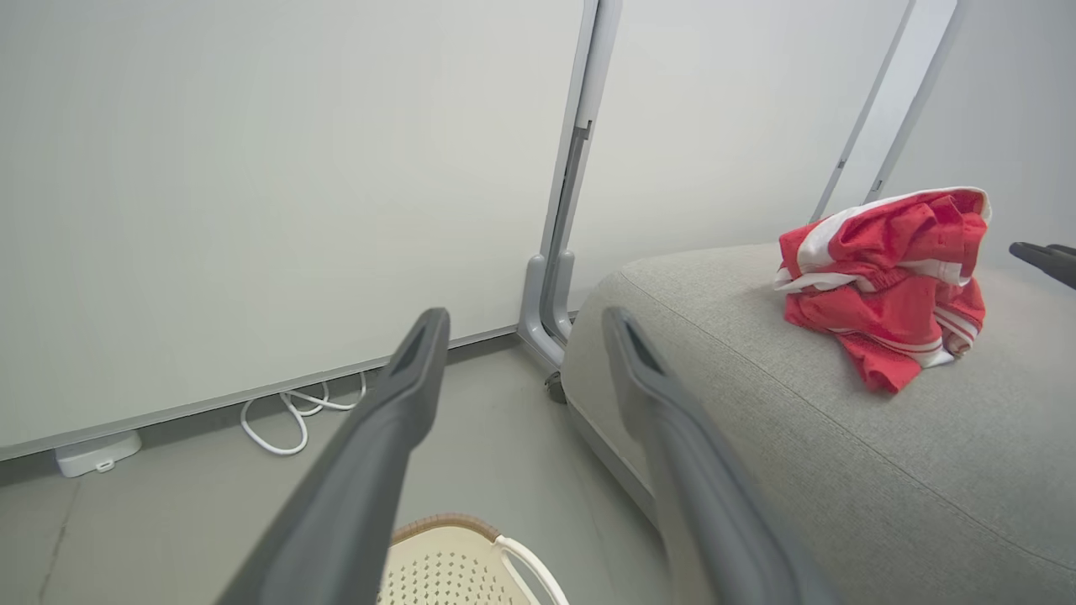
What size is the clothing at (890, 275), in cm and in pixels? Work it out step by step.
Actual size ≈ 16.8 cm
Opposite edges: (870, 203), (918, 372)
Size in pixels = √((918 − 870)² + (372 − 203)²) = 176 px
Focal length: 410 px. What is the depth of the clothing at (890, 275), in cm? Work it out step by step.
Depth = focal length × actual size / size in pixels = 410 × 16.8 / 176 = 39.1 cm
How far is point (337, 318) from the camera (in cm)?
64.0
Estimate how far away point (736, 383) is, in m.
0.42
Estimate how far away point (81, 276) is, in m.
0.44
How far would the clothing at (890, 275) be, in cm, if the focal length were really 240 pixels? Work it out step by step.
Depth = focal length × actual size / size in pixels = 240 × 16.8 / 176 = 22.9 cm
